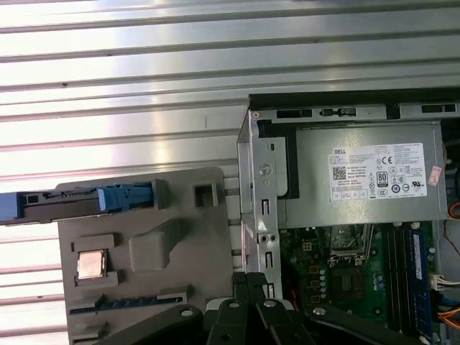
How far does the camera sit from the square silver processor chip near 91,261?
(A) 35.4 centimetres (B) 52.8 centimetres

(A)

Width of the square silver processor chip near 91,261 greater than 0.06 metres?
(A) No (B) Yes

(A)

